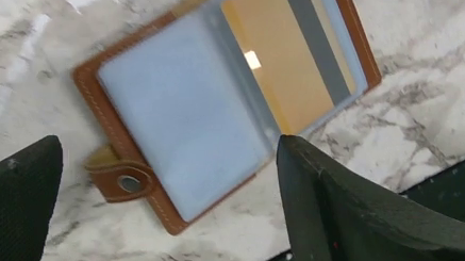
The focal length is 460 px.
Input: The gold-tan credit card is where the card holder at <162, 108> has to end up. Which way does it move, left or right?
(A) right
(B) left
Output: A
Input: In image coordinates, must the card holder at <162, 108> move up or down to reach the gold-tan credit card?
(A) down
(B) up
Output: B
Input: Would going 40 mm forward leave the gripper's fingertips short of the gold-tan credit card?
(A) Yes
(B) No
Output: A
